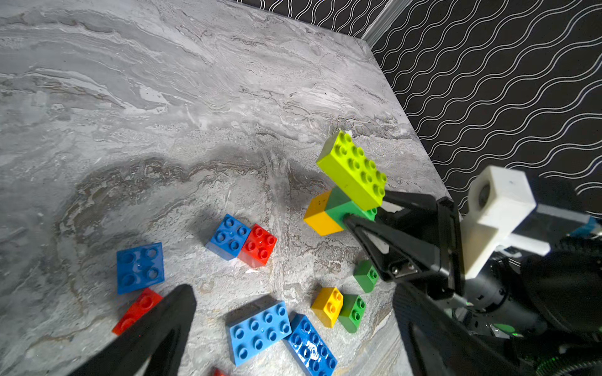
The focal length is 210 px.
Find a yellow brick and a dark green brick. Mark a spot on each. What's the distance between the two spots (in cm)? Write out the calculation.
Yellow brick: pixel (327, 306), depth: about 25.7 cm
Dark green brick: pixel (354, 304), depth: about 27.5 cm
Gap across the image: about 3.9 cm
Depth gap = 27.5 - 25.7 = 1.8 cm
Total distance = sqrt(gap across the image^2 + depth gap^2) = sqrt(3.9^2 + 1.8^2) = 4.3 cm
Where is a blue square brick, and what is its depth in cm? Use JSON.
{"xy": [141, 273], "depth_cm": 17.4}
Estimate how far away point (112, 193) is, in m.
0.215
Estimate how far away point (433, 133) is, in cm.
64.1
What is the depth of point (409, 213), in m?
0.223
